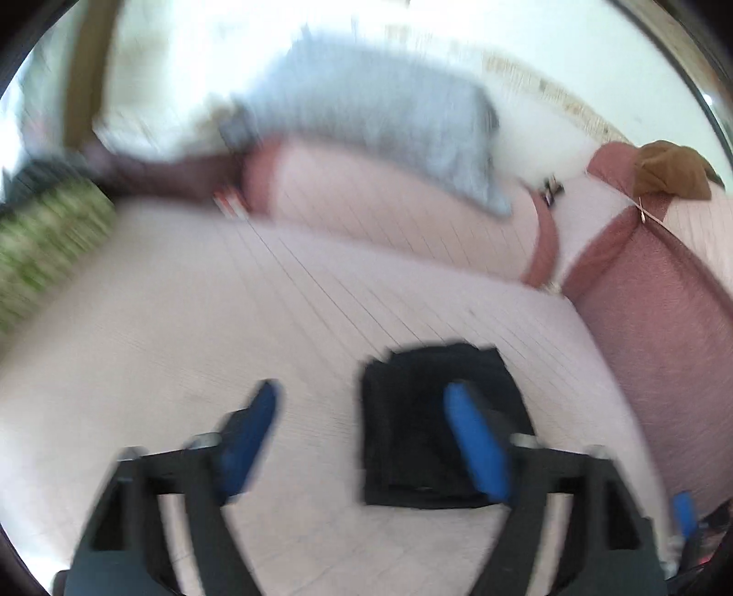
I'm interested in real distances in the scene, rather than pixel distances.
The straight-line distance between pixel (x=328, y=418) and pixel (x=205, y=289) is 0.26 metres.
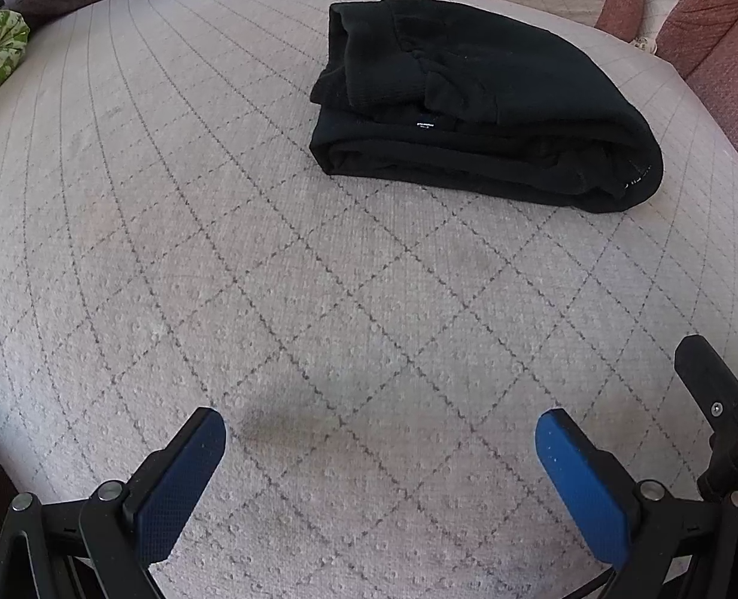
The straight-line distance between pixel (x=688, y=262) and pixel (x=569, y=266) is 0.11 metres.
